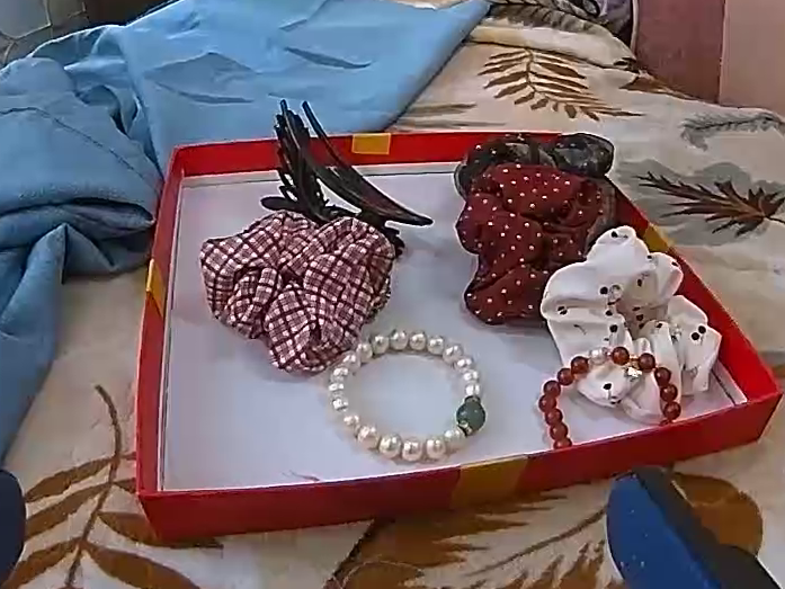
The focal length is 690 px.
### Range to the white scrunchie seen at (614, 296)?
about 277 millimeters

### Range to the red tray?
about 232 millimeters

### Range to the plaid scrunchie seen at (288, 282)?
about 313 millimeters

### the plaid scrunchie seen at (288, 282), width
about 70 millimeters

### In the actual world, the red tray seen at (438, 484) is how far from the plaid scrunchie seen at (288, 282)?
about 120 millimeters

